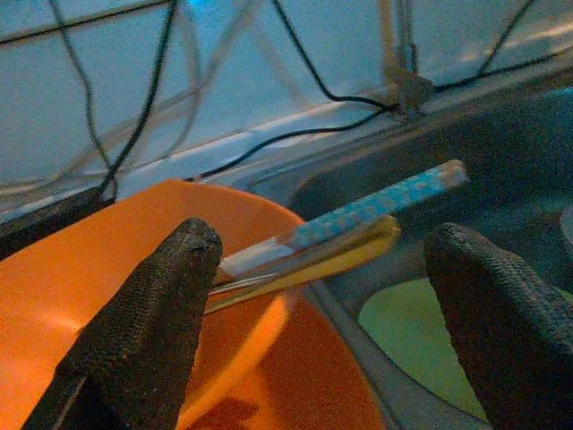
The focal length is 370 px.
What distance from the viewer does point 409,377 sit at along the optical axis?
0.174 meters

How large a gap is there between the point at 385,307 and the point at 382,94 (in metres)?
0.283

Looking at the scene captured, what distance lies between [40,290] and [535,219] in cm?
54.6

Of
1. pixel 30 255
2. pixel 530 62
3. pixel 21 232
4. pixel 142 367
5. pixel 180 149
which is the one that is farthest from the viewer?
pixel 530 62

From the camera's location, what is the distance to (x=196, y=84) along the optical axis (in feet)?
1.369

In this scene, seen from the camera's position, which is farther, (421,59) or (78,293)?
(421,59)

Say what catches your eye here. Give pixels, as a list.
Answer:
- utensils [357, 220]

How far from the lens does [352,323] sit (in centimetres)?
21.1

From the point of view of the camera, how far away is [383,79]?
491 millimetres

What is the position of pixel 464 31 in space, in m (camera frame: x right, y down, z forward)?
(0.245, -0.260, 0.505)

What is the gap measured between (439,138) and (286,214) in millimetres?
326

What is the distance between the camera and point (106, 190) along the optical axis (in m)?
0.415

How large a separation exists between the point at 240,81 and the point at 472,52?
0.347 metres

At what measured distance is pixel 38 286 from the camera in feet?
0.709

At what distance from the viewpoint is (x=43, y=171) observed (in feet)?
1.321

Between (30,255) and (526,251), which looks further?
(526,251)

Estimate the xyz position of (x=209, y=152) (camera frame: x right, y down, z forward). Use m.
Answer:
(-0.101, -0.080, 0.454)

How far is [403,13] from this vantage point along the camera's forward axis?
1.359ft
